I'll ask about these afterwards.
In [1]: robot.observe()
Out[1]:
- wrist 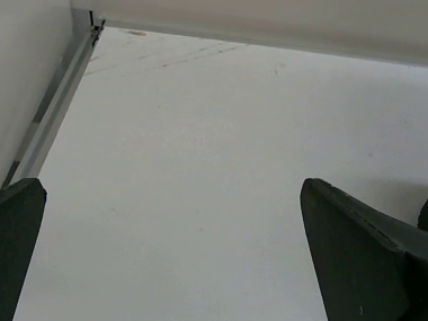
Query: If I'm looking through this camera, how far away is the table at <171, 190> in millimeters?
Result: 536 millimetres
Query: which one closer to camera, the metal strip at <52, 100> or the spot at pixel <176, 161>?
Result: the spot at pixel <176, 161>
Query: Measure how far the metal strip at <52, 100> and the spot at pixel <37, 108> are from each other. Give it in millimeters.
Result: 25 millimetres
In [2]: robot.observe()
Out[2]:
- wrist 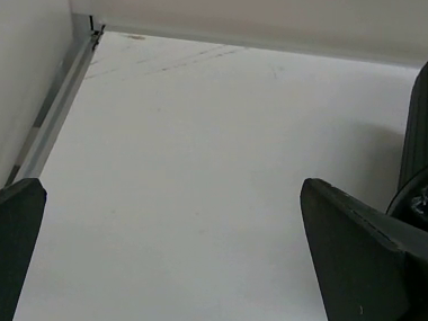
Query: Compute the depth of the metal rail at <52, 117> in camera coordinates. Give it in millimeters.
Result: 638 millimetres
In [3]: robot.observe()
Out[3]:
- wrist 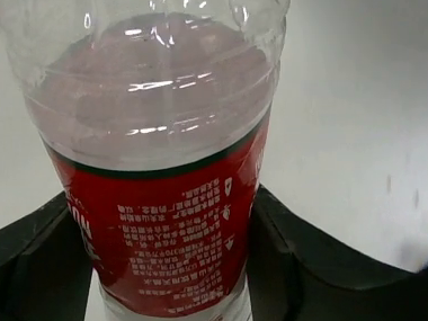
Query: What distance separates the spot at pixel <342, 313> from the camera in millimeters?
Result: 60 millimetres
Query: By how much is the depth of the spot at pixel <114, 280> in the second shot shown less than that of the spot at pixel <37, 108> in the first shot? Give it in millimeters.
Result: 198 millimetres
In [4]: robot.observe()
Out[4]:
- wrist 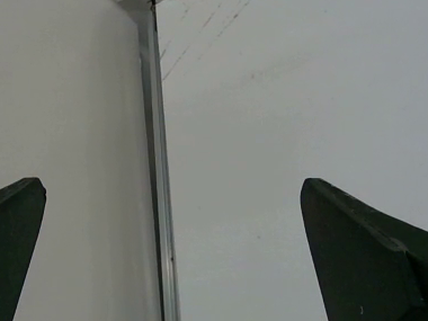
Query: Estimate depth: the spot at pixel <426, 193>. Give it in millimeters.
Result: 376 millimetres
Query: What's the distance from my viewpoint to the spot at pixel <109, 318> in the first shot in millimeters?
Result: 435 millimetres
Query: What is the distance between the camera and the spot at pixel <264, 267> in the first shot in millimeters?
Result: 484 millimetres
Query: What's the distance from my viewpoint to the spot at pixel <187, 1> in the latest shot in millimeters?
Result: 586 millimetres
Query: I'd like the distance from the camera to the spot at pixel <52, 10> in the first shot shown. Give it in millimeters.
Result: 673 millimetres
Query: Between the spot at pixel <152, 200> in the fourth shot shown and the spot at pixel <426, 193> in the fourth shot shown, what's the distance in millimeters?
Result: 332 millimetres
